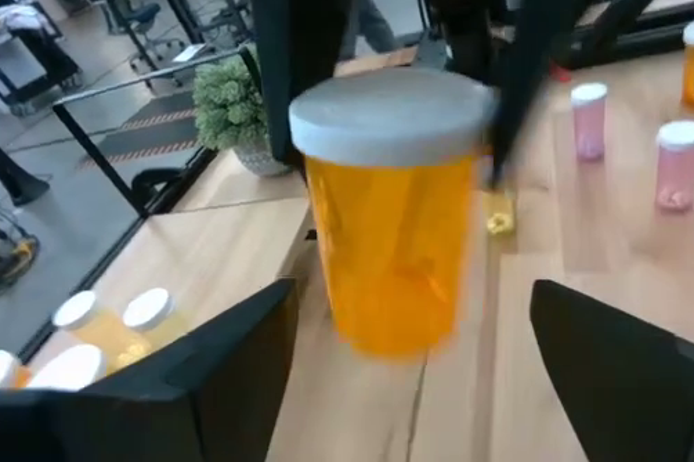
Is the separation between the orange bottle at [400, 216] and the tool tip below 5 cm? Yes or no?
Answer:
Yes
